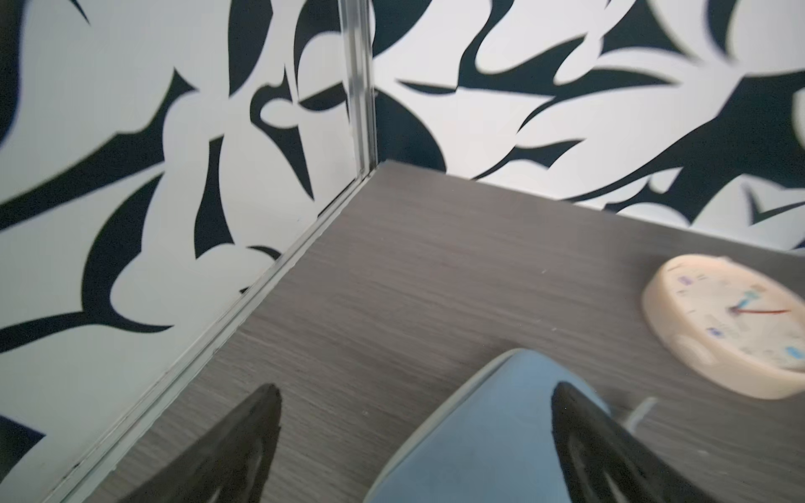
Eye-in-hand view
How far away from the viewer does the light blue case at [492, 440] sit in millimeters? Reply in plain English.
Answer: Estimated at 170 mm.
